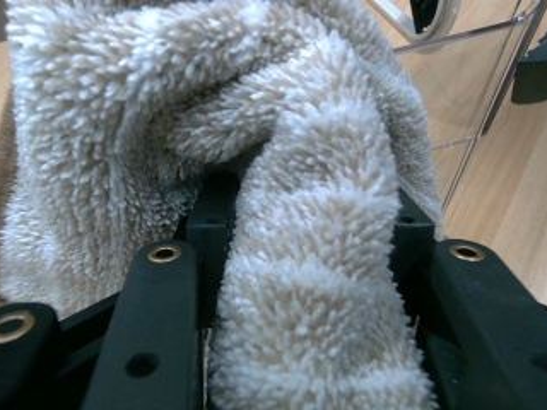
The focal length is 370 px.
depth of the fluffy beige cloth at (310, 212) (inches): 2.7
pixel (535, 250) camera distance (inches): 7.5
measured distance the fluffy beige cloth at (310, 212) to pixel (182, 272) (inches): 1.0
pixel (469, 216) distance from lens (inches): 8.1
